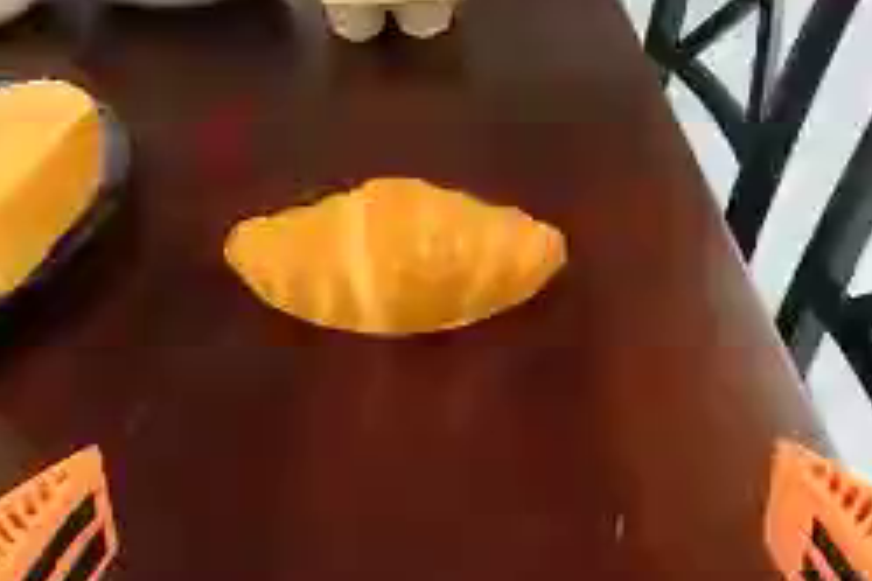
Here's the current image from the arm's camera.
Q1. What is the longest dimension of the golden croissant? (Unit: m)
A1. 0.147 metres

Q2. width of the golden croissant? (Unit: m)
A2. 0.065 metres

